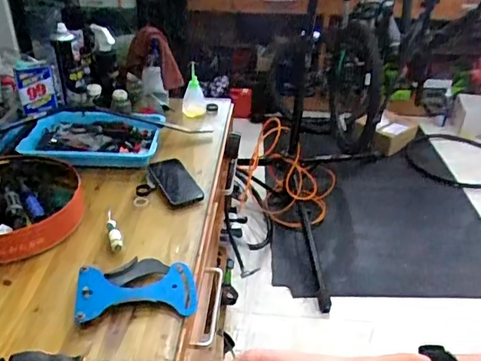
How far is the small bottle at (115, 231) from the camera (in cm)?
94.4
